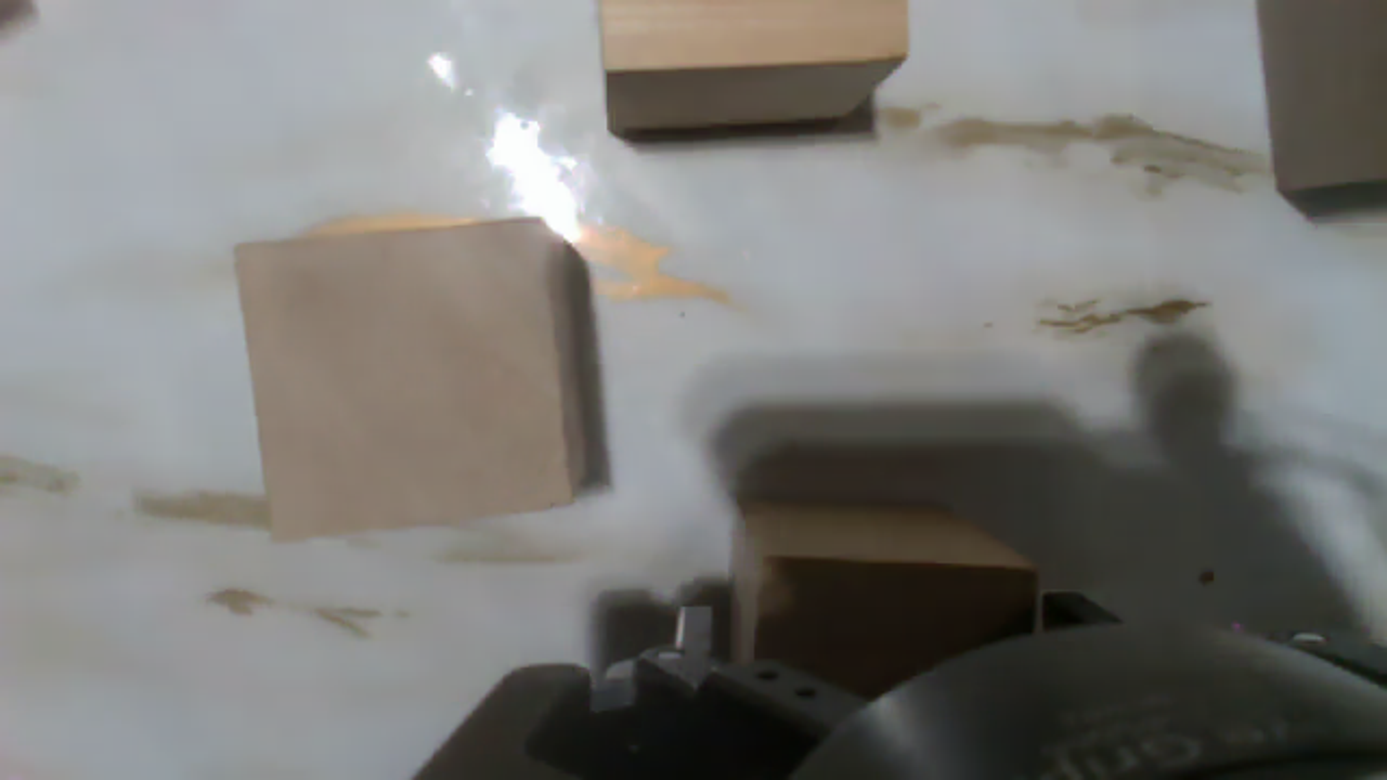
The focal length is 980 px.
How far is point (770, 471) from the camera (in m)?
0.252
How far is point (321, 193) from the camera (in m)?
0.238
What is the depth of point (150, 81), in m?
0.233
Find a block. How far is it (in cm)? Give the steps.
Location: (716, 63)
Edge pixels: (605, 67), (898, 67)
Size in the image = 898 - 605 = 293 px
Physical size ≈ 6.0 cm
Depth = focal length × physical size / size in the image = 980 × 6.0 / 293 = 20.1 cm
